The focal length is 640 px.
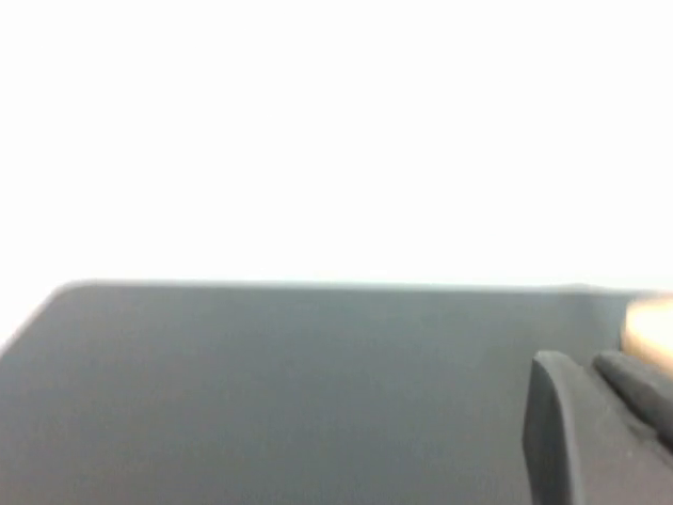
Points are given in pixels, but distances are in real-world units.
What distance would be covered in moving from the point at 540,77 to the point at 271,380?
14.60 inches

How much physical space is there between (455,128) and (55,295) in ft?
1.432

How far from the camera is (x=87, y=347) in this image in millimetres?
572

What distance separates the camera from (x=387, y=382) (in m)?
0.520

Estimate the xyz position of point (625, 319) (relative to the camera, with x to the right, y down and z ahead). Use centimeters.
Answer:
(27.6, 6.4, 62.6)

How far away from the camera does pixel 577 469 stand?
74 mm

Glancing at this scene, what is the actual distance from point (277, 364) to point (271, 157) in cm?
21.0

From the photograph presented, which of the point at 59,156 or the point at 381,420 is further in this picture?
the point at 59,156

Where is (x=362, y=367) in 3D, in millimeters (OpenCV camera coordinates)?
(21, 97, 541)

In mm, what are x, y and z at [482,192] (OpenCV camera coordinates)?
(146, -60, 652)

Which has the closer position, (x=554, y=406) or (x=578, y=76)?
(x=554, y=406)

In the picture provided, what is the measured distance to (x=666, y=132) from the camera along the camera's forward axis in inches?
24.82

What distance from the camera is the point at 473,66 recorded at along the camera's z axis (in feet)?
1.987

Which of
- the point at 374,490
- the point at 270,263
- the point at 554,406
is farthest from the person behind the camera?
the point at 270,263

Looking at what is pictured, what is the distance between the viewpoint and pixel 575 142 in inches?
24.93

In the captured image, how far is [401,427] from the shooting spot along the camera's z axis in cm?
46.5

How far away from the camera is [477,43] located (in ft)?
1.961

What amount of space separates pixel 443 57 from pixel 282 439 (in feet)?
1.218

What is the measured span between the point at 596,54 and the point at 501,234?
7.42 inches

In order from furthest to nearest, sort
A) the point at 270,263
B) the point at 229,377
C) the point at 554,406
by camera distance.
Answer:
the point at 270,263 → the point at 229,377 → the point at 554,406

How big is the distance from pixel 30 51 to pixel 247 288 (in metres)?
0.303

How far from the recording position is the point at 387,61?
23.72 inches

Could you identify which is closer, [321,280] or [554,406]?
[554,406]
